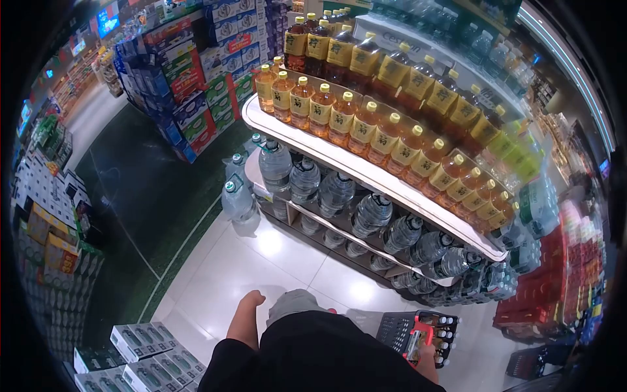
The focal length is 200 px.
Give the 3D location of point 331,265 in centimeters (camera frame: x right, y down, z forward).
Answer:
(10.5, 51.4, 149.4)

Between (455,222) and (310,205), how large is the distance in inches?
28.79

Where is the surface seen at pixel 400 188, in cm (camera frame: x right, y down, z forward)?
(29.7, -3.5, 68.9)

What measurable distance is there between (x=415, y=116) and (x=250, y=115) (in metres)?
0.67

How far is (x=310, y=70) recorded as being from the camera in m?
0.62

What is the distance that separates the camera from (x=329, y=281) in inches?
56.67

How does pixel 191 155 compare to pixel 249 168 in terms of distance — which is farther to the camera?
pixel 191 155

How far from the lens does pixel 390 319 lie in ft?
3.71

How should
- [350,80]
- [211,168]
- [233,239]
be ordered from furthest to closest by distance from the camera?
[211,168] > [233,239] > [350,80]

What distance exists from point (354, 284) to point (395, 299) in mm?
371

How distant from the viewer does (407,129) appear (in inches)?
23.50

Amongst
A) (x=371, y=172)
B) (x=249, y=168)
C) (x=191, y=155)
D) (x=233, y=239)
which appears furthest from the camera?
(x=191, y=155)

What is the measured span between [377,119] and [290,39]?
1.355 feet

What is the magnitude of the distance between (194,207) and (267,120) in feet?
4.29

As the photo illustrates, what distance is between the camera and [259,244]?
58.70 inches

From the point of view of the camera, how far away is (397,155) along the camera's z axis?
0.65 m

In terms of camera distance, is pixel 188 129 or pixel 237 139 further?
pixel 237 139

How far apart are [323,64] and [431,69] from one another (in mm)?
363

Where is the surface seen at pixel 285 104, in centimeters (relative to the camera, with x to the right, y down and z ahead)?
(-12.5, -35.5, 69.8)

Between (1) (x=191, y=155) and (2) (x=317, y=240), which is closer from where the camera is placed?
(2) (x=317, y=240)

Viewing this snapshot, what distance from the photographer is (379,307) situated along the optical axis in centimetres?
135.6

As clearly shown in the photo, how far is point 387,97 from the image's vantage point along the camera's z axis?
22.94 inches

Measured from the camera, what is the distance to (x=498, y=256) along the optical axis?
2.052 feet
